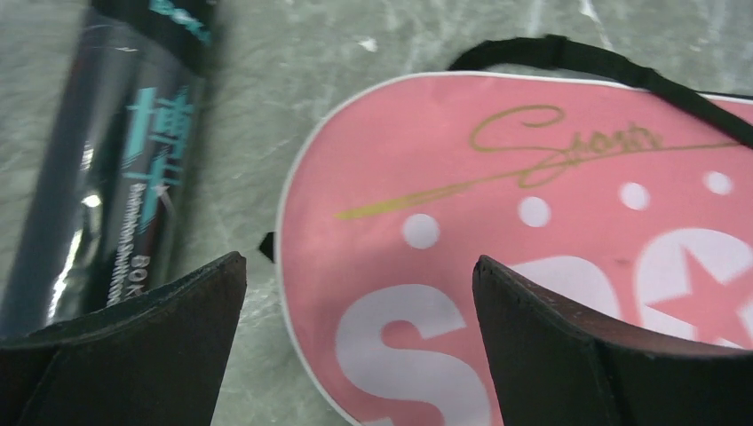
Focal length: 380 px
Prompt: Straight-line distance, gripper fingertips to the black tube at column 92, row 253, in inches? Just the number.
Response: 5.3

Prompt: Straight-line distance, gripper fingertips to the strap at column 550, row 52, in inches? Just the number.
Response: 8.9

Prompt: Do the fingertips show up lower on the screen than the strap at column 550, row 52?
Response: yes

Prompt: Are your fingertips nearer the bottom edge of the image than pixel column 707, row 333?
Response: no

